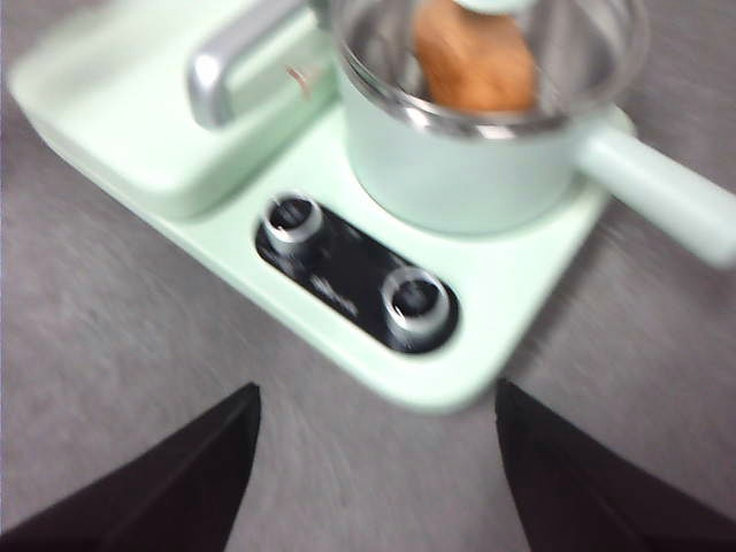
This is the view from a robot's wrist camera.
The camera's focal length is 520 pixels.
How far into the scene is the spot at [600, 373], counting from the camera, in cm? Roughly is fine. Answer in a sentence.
In this image, the depth of the spot at [600, 373] is roughly 33 centimeters.
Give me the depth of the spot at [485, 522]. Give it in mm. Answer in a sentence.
The camera is separated from the spot at [485, 522] by 284 millimeters.
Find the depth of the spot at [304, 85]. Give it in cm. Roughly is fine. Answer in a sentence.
From where the picture was taken, the spot at [304, 85] is about 33 centimeters away.
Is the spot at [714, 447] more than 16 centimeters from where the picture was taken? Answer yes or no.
Yes
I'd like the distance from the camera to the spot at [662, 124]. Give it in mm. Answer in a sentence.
The spot at [662, 124] has a depth from the camera of 430 millimeters.
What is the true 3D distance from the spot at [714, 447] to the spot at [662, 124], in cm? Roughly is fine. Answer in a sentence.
The segment joining the spot at [714, 447] and the spot at [662, 124] has a length of 26 centimeters.
